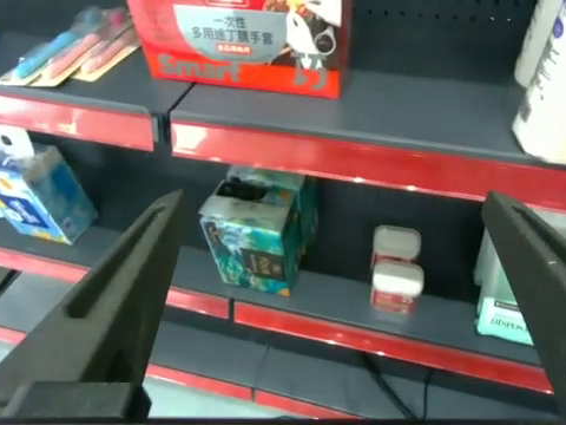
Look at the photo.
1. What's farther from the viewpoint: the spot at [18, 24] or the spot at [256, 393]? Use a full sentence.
Between the spot at [18, 24] and the spot at [256, 393], the greater distance from the camera belongs to the spot at [256, 393].
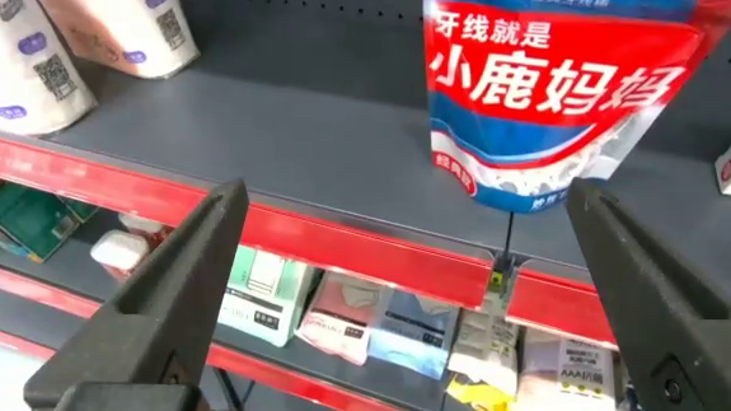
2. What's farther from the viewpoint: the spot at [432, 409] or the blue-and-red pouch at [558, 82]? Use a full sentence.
Between the spot at [432, 409] and the blue-and-red pouch at [558, 82], the greater distance from the camera belongs to the spot at [432, 409].
